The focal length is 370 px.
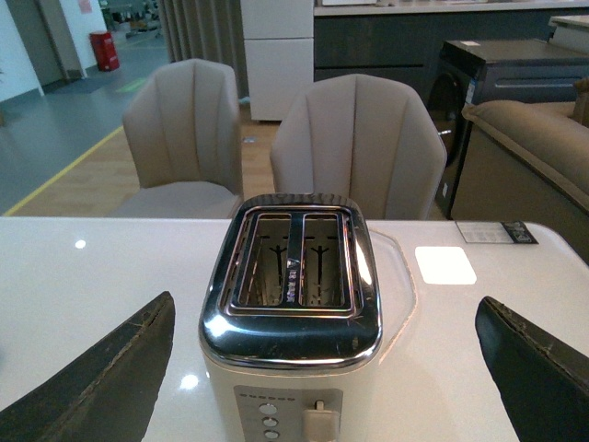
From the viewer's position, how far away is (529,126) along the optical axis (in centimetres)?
130.8

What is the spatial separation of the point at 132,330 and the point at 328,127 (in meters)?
1.034

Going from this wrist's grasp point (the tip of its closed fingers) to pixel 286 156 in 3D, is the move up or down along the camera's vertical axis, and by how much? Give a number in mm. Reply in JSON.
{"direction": "up", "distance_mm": 216}

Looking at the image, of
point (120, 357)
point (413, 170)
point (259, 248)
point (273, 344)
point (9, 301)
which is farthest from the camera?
point (413, 170)

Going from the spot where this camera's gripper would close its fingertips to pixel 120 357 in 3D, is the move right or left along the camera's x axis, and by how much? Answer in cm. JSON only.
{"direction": "left", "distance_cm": 4.3}

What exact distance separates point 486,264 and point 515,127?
3.224ft

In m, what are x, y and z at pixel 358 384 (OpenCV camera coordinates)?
(0.051, 0.127, 0.291)

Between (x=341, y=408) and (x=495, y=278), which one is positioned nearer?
(x=341, y=408)

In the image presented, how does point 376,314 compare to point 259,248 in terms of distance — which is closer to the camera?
point 376,314

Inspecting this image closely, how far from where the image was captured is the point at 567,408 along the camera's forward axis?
0.234ft

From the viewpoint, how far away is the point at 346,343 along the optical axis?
0.275m

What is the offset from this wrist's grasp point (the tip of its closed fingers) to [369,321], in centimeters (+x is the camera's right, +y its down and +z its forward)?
(5.1, 5.3, 18.7)

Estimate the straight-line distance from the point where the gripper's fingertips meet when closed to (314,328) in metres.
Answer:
0.193

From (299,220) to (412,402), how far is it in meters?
0.259

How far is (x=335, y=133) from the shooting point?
107.0 cm

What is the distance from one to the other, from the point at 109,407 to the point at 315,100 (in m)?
1.043

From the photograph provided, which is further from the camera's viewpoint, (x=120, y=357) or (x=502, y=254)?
(x=502, y=254)

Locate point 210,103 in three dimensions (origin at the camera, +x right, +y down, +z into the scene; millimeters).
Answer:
(-306, -440, 1321)

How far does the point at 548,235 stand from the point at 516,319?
77.9 centimetres

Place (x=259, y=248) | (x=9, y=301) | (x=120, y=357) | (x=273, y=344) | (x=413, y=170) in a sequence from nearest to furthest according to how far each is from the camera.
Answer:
(x=120, y=357) → (x=273, y=344) → (x=259, y=248) → (x=9, y=301) → (x=413, y=170)

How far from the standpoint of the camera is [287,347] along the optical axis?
0.275m

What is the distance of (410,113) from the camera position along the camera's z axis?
3.357 feet

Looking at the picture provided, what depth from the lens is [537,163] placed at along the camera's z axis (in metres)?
1.237

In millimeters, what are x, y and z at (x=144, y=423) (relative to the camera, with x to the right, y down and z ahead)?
(-35, 47, 85)

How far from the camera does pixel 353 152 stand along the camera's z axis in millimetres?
1104

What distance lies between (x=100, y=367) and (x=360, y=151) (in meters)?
1.079

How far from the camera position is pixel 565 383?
0.071 metres
